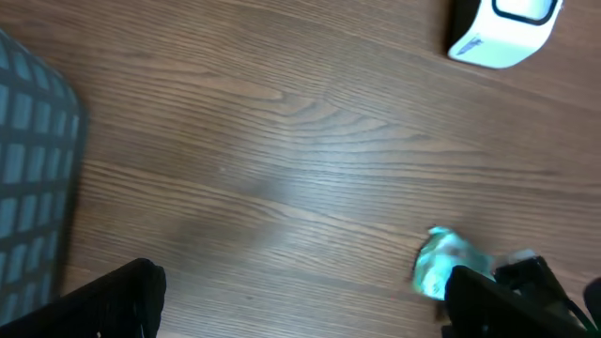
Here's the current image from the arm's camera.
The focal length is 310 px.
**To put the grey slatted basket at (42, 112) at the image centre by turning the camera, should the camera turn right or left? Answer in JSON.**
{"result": "left"}

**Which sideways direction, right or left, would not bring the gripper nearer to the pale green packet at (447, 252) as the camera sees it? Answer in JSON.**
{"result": "left"}

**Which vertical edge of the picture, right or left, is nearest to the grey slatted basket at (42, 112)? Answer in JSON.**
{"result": "left"}

